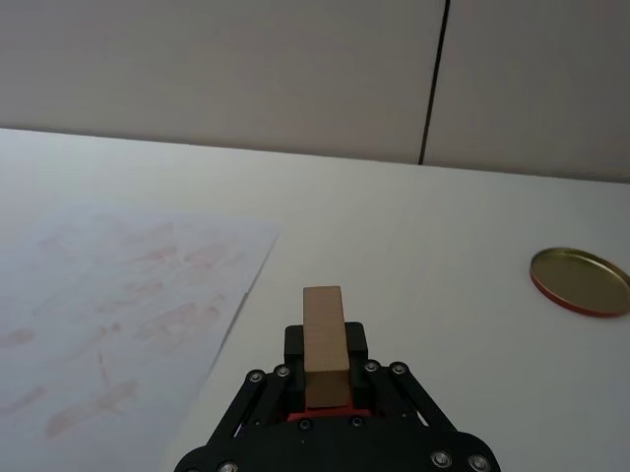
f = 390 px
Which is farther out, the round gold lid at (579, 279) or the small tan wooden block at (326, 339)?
The round gold lid is further.
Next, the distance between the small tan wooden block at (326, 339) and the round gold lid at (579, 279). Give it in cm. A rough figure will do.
It comes to 21 centimeters.
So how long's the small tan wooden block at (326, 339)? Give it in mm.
Maybe 51 millimeters.
